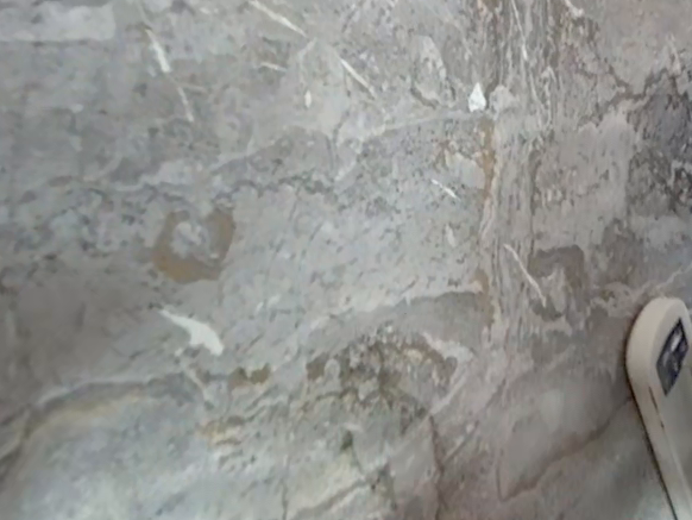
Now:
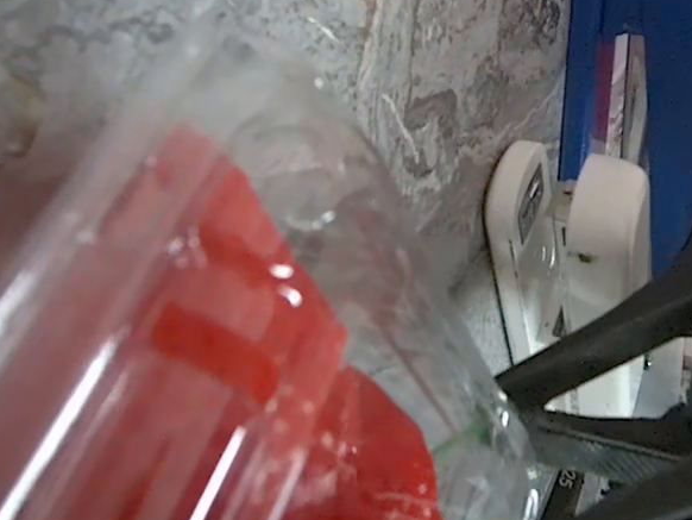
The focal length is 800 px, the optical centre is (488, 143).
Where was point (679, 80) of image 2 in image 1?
out of view
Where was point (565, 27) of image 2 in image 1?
out of view
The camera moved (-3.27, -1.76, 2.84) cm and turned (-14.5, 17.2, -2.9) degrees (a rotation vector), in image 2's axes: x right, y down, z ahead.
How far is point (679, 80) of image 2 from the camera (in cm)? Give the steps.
Same point in image 1: out of view, so can't triangulate
Estimated depth: about 25.2 cm
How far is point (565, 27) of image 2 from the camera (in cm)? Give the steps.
Same point in image 1: out of view, so can't triangulate
Estimated depth: about 25.5 cm
